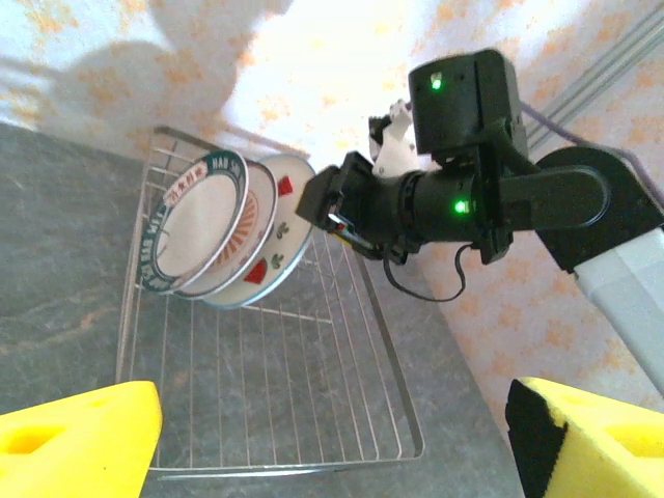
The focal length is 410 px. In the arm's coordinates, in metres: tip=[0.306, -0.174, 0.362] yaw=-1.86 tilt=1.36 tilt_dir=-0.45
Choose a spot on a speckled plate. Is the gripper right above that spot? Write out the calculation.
Speckled plate: pixel (252, 230)
Spot straight below the gripper: below the image
Gap right in the image ≈ 0.038 m
Gap up in the image ≈ 0.290 m
Image right, in the arm's axes = (cos(yaw), sin(yaw)) = (cos(-1.86), sin(-1.86)) = (-0.285, -0.958)
Image up, in the arm's axes = (-sin(yaw), cos(yaw)) = (0.958, -0.285)
Move = gap right * image right + gap up * image up = 0.038 * (-0.285, -0.958) + 0.290 * (0.958, -0.285) = (0.267, -0.119) m
Goal = tip + move = (0.306, -0.174) + (0.267, -0.119) = (0.573, -0.293) m
Length of the move = sqrt(0.267^2 + (-0.119)^2) = 0.292 m
Lined up (within 0.02 m)? 0.292 >= 0.02, so no
